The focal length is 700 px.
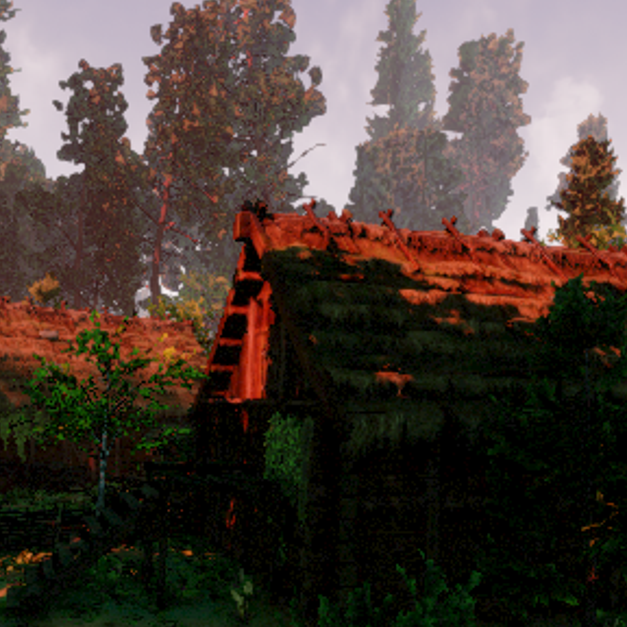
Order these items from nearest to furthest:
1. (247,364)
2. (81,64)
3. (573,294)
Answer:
(573,294) → (247,364) → (81,64)

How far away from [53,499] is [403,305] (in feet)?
49.8

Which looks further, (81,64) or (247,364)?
(81,64)

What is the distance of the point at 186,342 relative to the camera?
3587 cm

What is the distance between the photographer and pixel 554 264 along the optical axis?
17991 mm

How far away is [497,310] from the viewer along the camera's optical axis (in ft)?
51.0

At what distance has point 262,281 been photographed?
16.3m

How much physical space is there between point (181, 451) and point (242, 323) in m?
5.31

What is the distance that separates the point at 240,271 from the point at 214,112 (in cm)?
5869

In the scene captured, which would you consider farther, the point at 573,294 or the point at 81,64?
the point at 81,64

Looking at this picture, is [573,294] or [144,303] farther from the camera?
[144,303]

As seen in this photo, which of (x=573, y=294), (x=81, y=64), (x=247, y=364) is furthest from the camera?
(x=81, y=64)

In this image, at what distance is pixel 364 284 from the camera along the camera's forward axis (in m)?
14.6

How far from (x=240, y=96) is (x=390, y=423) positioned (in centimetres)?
6776

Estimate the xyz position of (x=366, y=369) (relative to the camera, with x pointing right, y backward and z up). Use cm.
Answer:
(84, -1247, -103)

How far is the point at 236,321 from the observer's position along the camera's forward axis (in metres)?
17.2

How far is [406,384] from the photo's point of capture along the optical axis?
12470 mm

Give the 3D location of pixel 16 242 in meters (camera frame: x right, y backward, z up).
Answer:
(-30.18, -67.79, 7.05)

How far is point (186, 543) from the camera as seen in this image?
17.0 m

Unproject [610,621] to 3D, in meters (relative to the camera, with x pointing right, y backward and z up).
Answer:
(5.25, -12.91, -5.62)

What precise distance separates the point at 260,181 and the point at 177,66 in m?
14.2

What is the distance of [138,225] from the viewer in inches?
2792

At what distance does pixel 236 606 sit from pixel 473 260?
9588 mm
